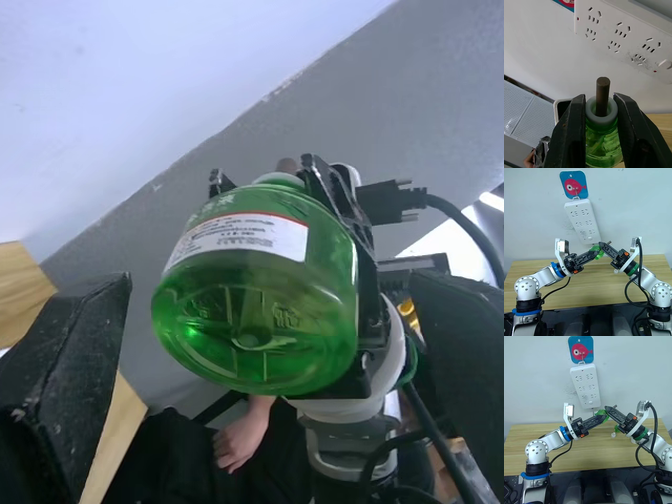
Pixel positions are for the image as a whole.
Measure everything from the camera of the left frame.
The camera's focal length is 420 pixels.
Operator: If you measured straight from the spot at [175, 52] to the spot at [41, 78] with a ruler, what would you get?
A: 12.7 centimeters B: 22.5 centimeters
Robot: A
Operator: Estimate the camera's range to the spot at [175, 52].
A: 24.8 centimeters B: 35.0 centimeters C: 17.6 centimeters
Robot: B
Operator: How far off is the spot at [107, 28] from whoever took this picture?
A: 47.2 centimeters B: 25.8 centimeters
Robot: B
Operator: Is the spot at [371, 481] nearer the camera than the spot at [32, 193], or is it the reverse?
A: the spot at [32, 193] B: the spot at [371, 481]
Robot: B
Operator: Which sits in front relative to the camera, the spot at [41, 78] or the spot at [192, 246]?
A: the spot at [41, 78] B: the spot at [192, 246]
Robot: B
